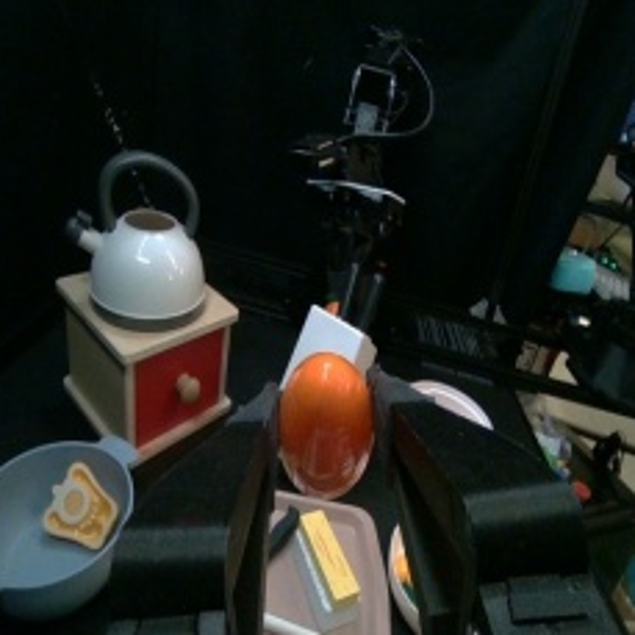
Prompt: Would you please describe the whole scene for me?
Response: A black gripper holds a shiny orange, rounded object above a dark work surface. Around it are a kettle on a wooden box with a drawer, a blue-grey pan-like bowl, and a tray with a yellow block and other items. Another robot arm stands against the dark backdrop.

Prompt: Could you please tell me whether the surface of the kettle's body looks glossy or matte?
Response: Glossy

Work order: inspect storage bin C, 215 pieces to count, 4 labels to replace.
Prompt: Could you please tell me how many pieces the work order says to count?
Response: 215 pieces

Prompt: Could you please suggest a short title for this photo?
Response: Robot gripper above a toy kitchen setup

Prompt: Quick one: depth of the spot at 73,531, in mm? Leave out the unit.
Response: 392

